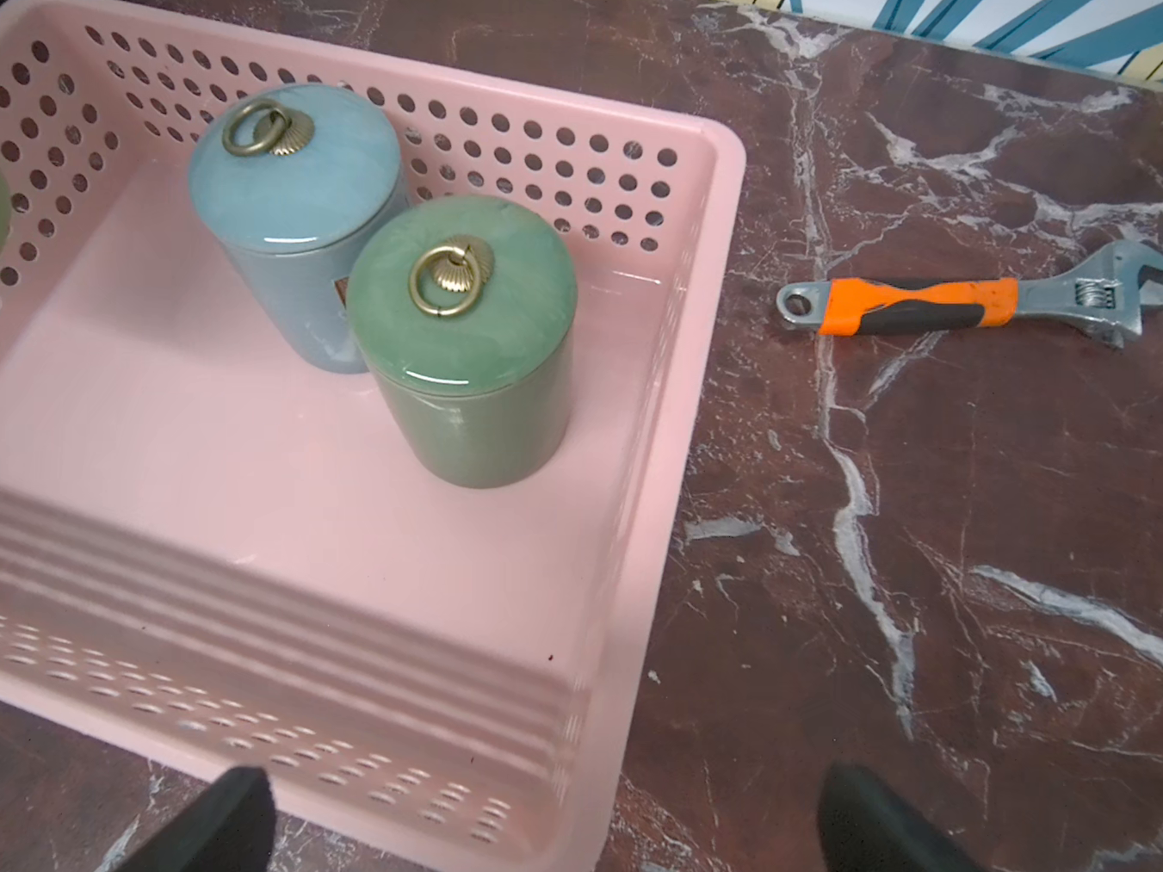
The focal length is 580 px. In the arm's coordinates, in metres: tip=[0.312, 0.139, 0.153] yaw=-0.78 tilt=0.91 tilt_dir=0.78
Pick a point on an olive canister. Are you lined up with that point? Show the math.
Olive canister: pixel (462, 281)
Spot straight below the gripper: (542, 779)
Error right in the image ≈ -0.028 m
Error up in the image ≈ 0.136 m
Image right, in the arm's axes = (cos(yaw), sin(yaw)) = (cos(-0.78), sin(-0.78)) = (0.711, -0.703)
Image up, in the arm's axes = (-sin(yaw), cos(yaw)) = (0.703, 0.711)
Move = error right × image right + error up × image up = -0.028 × (0.711, -0.703) + 0.136 × (0.703, 0.711) = (0.076, 0.116) m
New position = tip + move = (0.312, 0.139) + (0.076, 0.116) = (0.388, 0.255) m
Length of the move = √(0.076² + 0.116²) = 0.139 m
Lined up (within 0.02 m)? 0.139 ≥ 0.02, so no
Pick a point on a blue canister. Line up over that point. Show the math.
Blue canister: pixel (295, 165)
Spot straight below the gripper: (542, 779)
Error right in the image ≈ -0.092 m
Error up in the image ≈ 0.185 m
Image right, in the arm's axes = (cos(yaw), sin(yaw)) = (cos(-0.78), sin(-0.78)) = (0.711, -0.703)
Image up, in the arm's axes = (-sin(yaw), cos(yaw)) = (0.703, 0.711)
Move = error right × image right + error up × image up = -0.092 × (0.711, -0.703) + 0.185 × (0.703, 0.711) = (0.065, 0.196) m
New position = tip + move = (0.312, 0.139) + (0.065, 0.196) = (0.377, 0.335) m
Length of the move = √(0.065² + 0.196²) = 0.206 m
Lined up already (within 0.02 m)? 0.206 ≥ 0.02, so no
